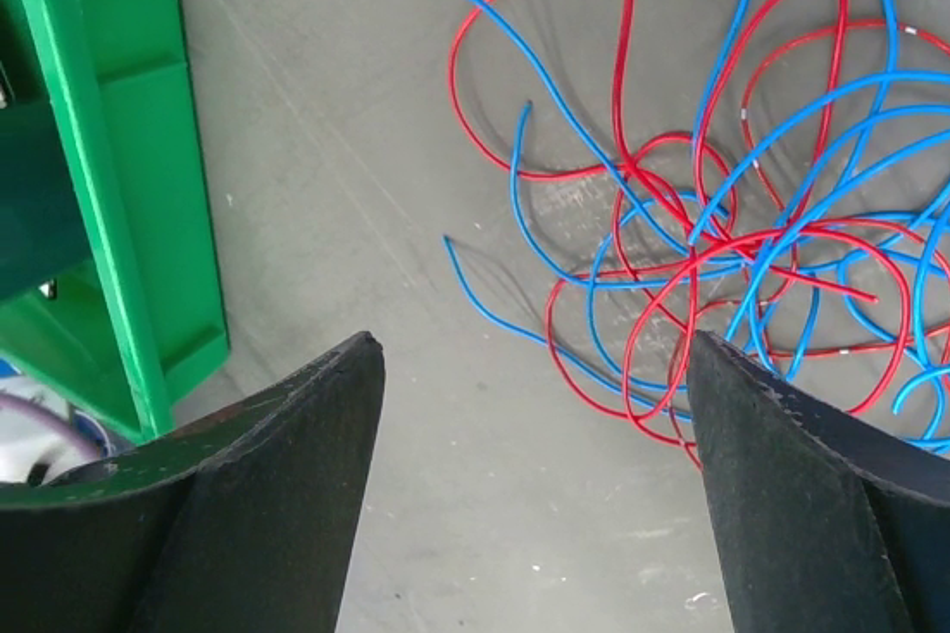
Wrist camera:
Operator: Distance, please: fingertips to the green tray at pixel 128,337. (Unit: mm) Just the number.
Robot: 233
